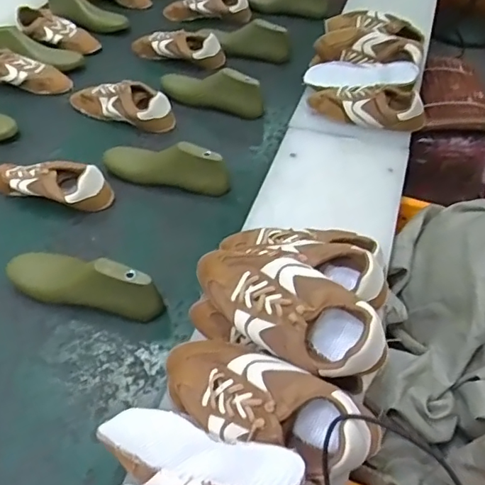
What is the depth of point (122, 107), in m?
1.081
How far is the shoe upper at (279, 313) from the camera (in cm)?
59.2
